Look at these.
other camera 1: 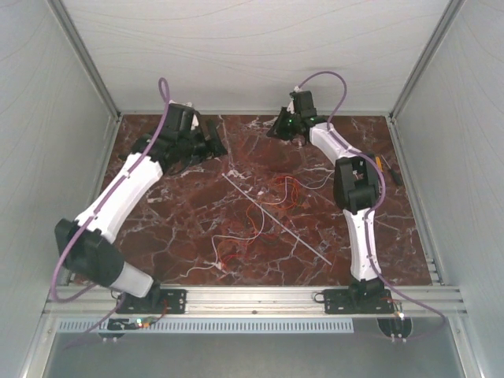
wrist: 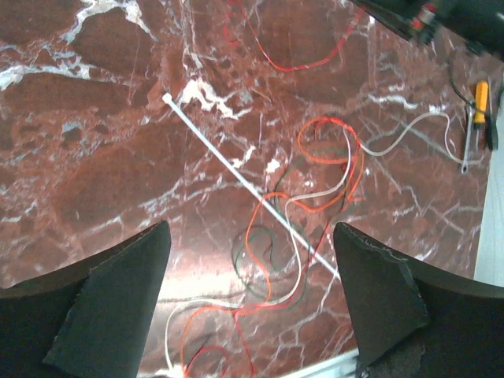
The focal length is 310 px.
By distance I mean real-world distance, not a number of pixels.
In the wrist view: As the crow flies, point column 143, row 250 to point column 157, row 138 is 24.3 cm.
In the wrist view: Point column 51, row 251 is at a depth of 30.7 cm.
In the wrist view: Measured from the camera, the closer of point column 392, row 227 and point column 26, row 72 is point column 26, row 72.
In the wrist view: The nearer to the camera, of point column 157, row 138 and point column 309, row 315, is point column 157, row 138.
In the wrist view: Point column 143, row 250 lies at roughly 11.6 cm from the camera.
